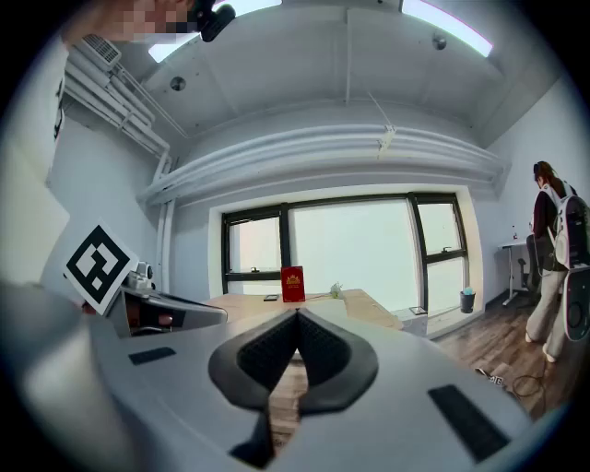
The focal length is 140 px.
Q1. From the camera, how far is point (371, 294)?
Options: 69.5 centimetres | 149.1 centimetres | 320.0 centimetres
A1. 149.1 centimetres

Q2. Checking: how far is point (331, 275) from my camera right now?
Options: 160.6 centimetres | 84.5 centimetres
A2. 160.6 centimetres

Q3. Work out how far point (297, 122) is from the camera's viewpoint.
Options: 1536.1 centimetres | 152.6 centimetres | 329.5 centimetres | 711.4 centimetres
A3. 152.6 centimetres

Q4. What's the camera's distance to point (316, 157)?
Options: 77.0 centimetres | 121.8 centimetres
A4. 121.8 centimetres

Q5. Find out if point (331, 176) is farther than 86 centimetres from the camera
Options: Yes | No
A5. Yes

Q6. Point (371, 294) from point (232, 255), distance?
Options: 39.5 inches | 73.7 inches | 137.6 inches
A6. 73.7 inches

